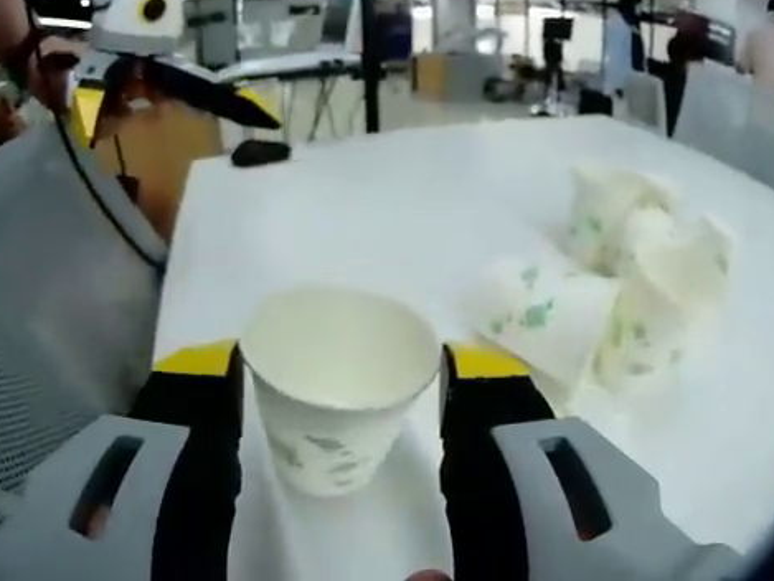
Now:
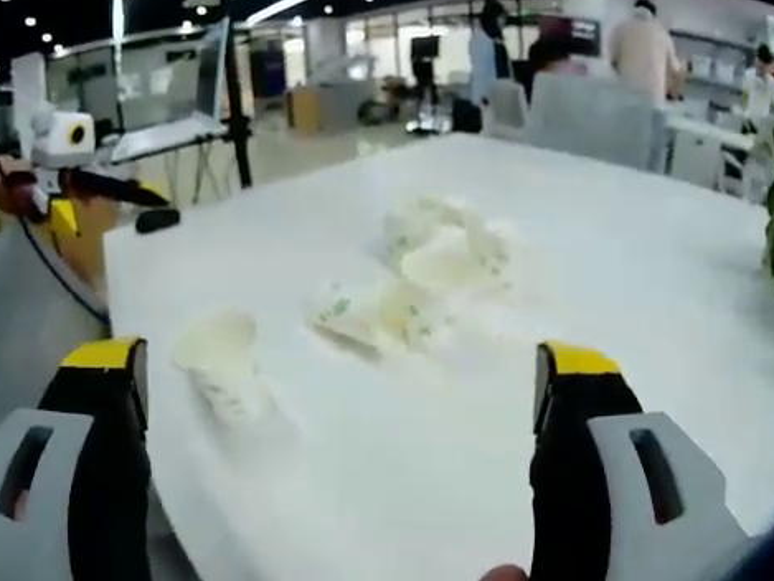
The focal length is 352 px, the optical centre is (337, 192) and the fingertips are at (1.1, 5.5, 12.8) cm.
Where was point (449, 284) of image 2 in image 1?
[689, 297]
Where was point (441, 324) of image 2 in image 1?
[664, 360]
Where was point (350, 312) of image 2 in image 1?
[554, 325]
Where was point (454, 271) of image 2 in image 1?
[692, 276]
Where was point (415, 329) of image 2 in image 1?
[624, 363]
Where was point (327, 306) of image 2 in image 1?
[512, 306]
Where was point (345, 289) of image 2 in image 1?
[544, 283]
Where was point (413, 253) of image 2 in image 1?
[639, 240]
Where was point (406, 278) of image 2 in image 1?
[644, 276]
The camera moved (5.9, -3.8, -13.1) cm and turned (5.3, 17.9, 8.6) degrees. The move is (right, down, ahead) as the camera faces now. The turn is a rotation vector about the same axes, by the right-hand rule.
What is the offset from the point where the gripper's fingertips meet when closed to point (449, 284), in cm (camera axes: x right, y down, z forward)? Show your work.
Match in image 1: (689, 297)
Lens distortion: too large to triangulate
Estimated depth ≈ 28.2 cm
Right of the camera ≈ 9.6 cm
Down from the camera ≈ 7.9 cm
From the fingertips = (right, down, depth) − fingertips = (9.6, 7.9, 28.2) − (1.1, 5.5, 12.8) = (8.5, 2.4, 15.4) cm
If I closed now, would that point be between the fingertips? no
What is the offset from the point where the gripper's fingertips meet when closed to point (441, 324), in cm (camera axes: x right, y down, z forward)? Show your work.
Match in image 1: (664, 360)
Lens distortion: too large to triangulate
Estimated depth ≈ 28.7 cm
Right of the camera ≈ 9.2 cm
Down from the camera ≈ 11.7 cm
From the fingertips = (right, down, depth) − fingertips = (9.2, 11.7, 28.7) − (1.1, 5.5, 12.8) = (8.1, 6.2, 15.9) cm
If I closed now, would that point be between the fingertips? no
